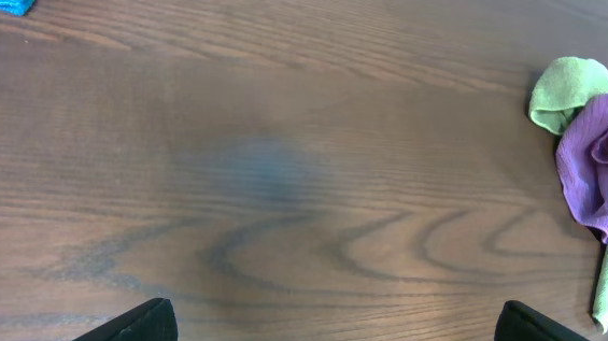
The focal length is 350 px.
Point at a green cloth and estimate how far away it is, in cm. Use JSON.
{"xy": [575, 80], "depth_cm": 48.2}
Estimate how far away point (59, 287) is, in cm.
26.0
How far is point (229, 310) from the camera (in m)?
0.29
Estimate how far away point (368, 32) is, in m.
0.47
